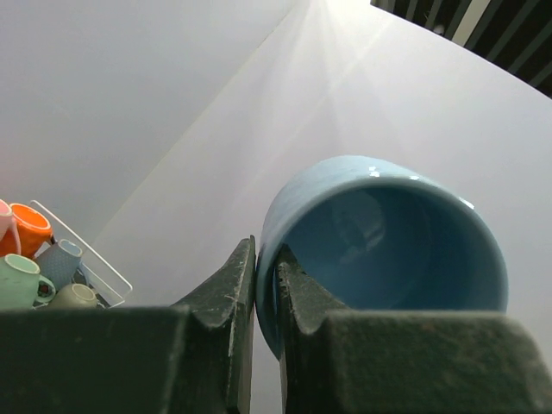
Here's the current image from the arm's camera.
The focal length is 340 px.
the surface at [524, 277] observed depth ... 64.7cm
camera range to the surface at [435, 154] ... 72.3cm
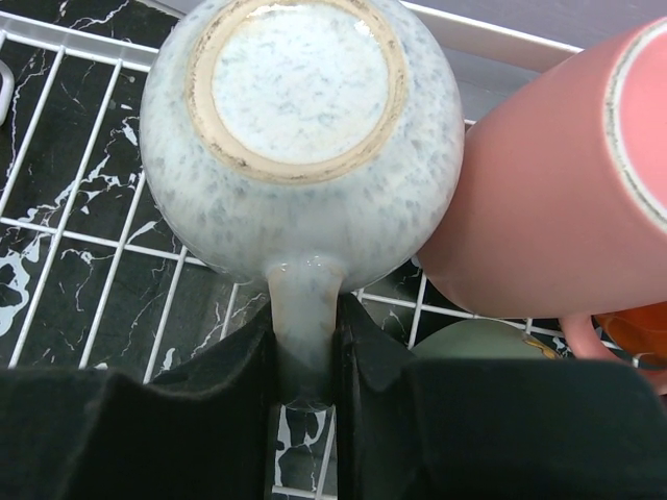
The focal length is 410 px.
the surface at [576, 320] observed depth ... 15.8cm
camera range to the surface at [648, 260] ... 9.0cm
